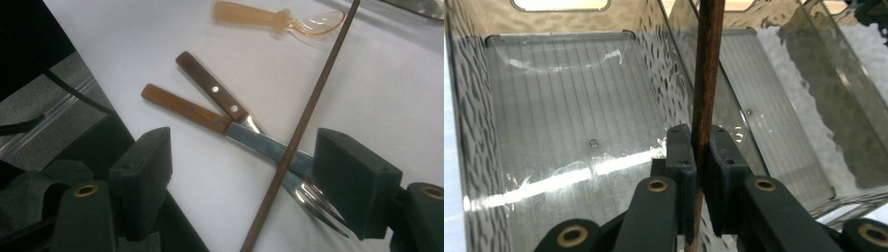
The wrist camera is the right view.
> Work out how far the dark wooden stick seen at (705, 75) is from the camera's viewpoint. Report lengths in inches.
3.1 in.
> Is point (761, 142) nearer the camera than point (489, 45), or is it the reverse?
Point (489, 45).
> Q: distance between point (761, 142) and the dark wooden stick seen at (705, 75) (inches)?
9.5 in.
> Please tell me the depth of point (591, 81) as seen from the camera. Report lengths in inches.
10.2 in.
